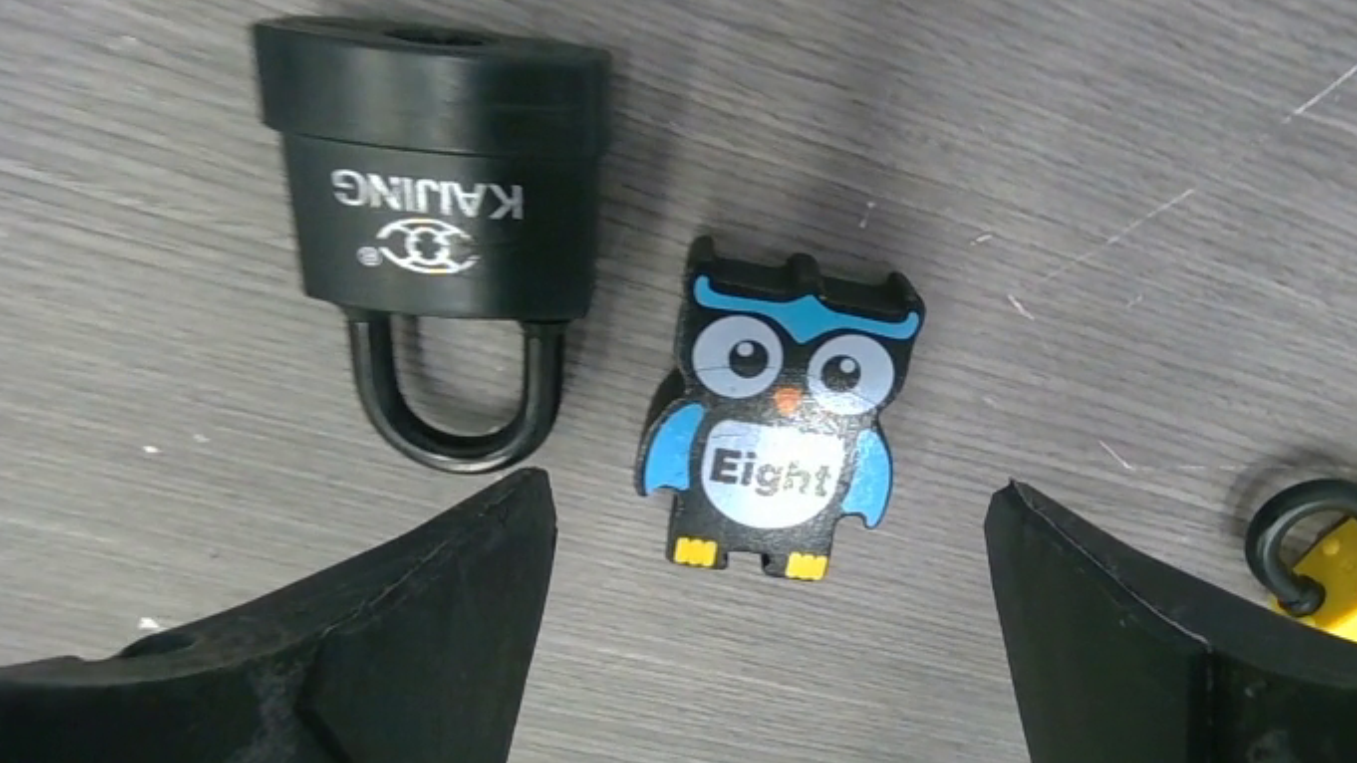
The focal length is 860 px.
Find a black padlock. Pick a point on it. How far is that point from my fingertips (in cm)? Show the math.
Where the fingertips would meet: at (768, 493), depth ≈ 14.9 cm
Black padlock: at (443, 124), depth ≈ 14.0 cm
Ahead = object depth − fingertip depth = 14.0 − 14.9 = -0.9 cm
Right of the fingertips ≈ -5.3 cm
Down from the fingertips ≈ -6.1 cm
Total distance = √(ahead² + right² + down²) = √((-0.9)² + (-5.3)² + (-6.1)²) = 8.1 cm
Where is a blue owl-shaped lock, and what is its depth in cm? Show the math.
Location: (766, 451)
Edges: (749, 553), (806, 256)
Apparent span = √((806 − 749)² + (553 − 256)²) = 302 px
True span ≈ 6.6 cm
Distance from the camera = focal length × true span ÷ apparent span = 860 × 6.6 ÷ 302 = 18.8 cm
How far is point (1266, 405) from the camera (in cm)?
20.6
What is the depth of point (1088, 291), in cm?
19.1
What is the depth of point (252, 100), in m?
0.164
